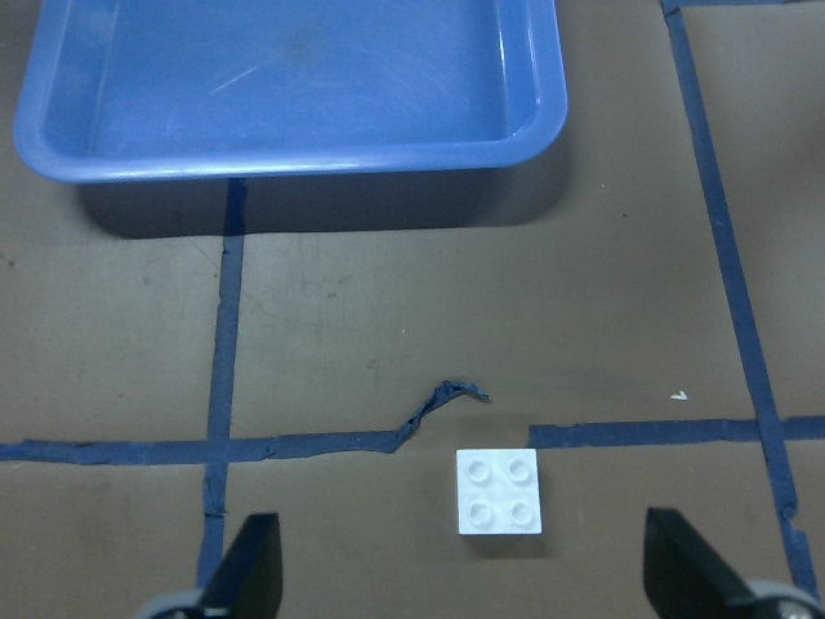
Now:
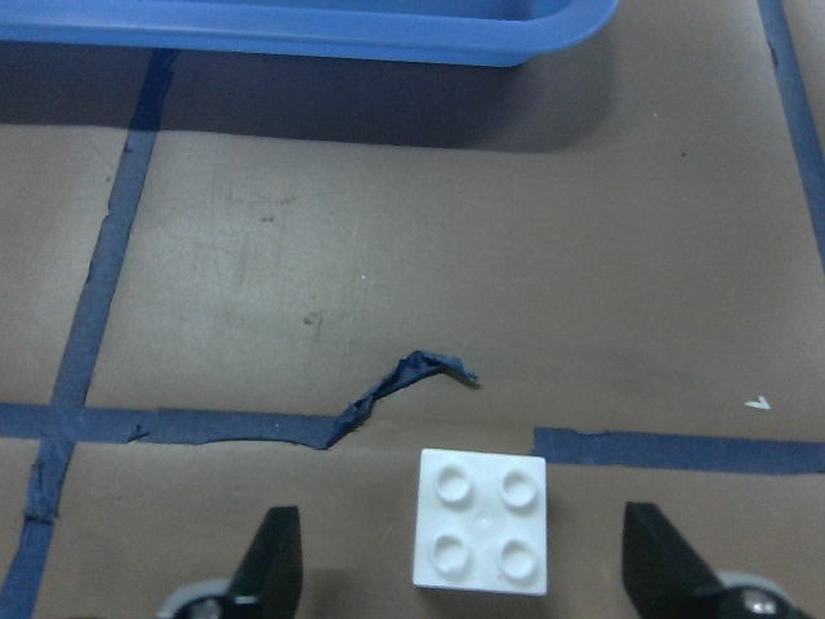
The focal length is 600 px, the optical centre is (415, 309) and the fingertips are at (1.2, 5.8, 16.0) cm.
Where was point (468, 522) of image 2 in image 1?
[490, 493]
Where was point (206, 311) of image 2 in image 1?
[300, 365]
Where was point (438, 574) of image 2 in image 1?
[474, 526]
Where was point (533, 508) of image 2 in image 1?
[529, 482]
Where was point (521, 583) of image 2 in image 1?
[525, 527]
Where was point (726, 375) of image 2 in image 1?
[657, 378]
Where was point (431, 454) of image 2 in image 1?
[462, 453]
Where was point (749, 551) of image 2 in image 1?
[676, 495]
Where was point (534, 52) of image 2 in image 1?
[508, 167]
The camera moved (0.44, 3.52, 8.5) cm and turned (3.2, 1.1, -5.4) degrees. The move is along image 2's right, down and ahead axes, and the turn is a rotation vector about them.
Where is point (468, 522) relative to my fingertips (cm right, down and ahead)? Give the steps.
Match in image 1: (490, 493)
Lens distortion: small, but there's too little parallax to triangulate reliably
Estimated depth ≈ 14.7 cm
Right of the camera = (x - centre x) · depth / focal length = (468 - 415) · 14.7 / 600 = 1.3 cm
Down from the camera = (y - centre y) · depth / focal length = (522 - 309) · 14.7 / 600 = 5.2 cm
From the fingertips = (right, down, depth) - fingertips = (1.3, 5.2, 14.7) - (1.2, 5.8, 16.0) = (0.1, -0.6, -1.3) cm
Would the fingertips close on that exact spot? yes
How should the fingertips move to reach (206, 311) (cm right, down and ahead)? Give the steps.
Match in image 1: (300, 365)
Lens distortion: small
With the camera's turn undone = (300, 365) rotated by (-3.2, -1.1, 5.4) degrees = (281, 387)
Disparity in y = 387 - 311 = 76 px
Pixels from centre = 387 - 309 = 78 px
Depth = (focal length · move down - pixels from centre · move ahead) / disparity = (600 · 3.52 - 78 · 8.5) / 76 = (2112 - 663) / 76 = 1449 / 76 = 19.1 cm
Right of the camera = (x - centre x) · depth / focal length = (206 - 415) · 19.1 / 600 = -6.7 cm
Down from the camera = (y - centre y) · depth / focal length = (311 - 309) · 19.1 / 600 = 0.1 cm
From the fingertips = (right, down, depth) - fingertips = (-6.7, 0.1, 19.1) - (1.2, 5.8, 16.0) = (-7.9, -5.7, 3.1) cm
Would the fingertips close on that exact spot? no
